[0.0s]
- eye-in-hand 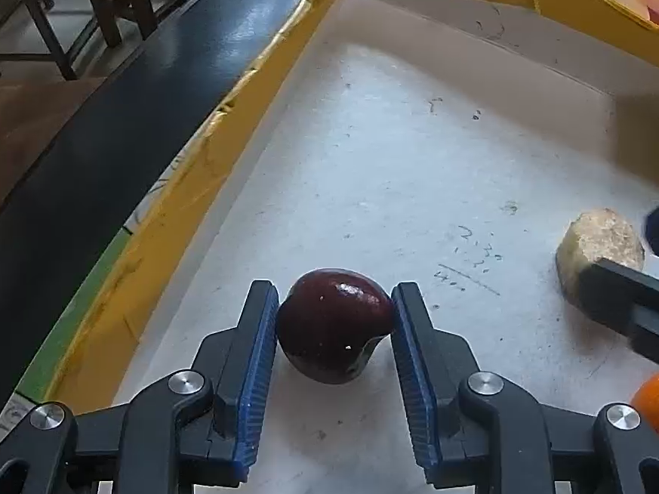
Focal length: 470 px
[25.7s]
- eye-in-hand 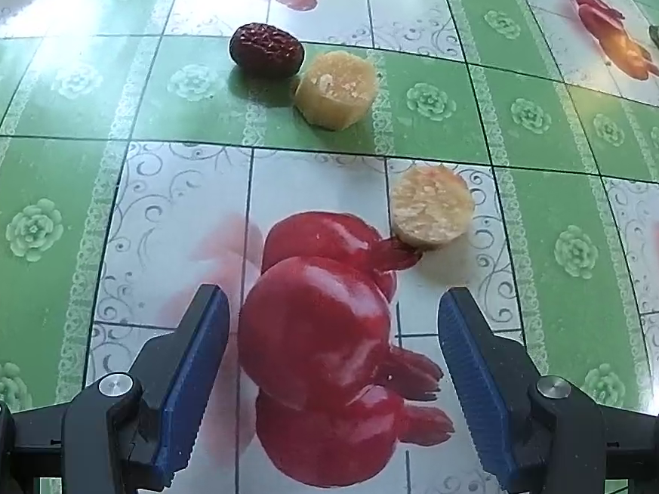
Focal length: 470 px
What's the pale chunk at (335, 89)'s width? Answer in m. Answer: 0.027
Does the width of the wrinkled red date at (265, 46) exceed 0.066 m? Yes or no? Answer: no
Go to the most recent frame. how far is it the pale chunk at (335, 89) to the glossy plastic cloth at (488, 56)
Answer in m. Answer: 0.101
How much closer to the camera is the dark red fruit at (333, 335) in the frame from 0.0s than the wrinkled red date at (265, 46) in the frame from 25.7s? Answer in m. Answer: 0.068
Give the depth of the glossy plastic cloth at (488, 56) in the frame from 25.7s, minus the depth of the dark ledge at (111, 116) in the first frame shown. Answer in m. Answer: 0.046
